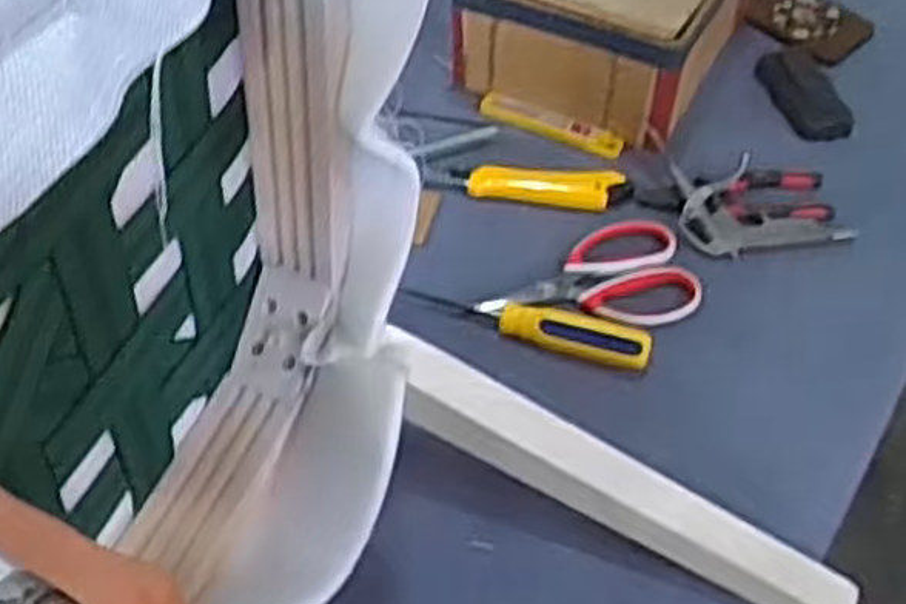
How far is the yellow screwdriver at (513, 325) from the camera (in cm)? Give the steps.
Edge pixels: (402, 289), (651, 358)
Real size across the line of sight ≈ 19.9 cm
Size in pixels = √((651 − 402)² + (358 − 289)²) = 258 px
Focal length ≈ 1130 px
Distance = focal length × real size / size in pixels = 1130 × 19.9 / 258 = 87.2 cm
